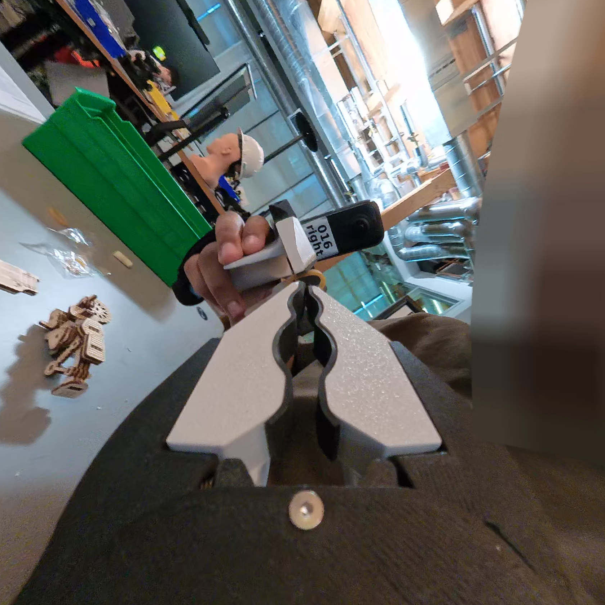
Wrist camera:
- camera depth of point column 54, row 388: 8.8in
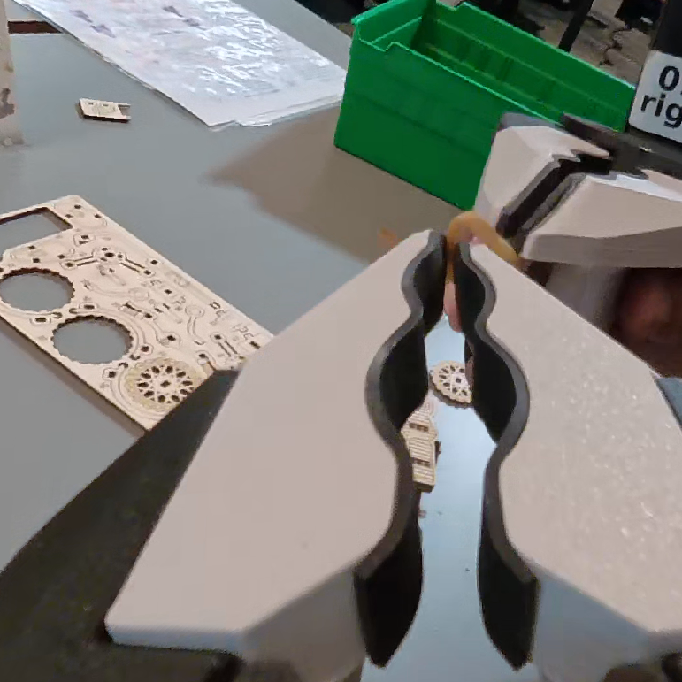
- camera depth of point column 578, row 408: 3.4in
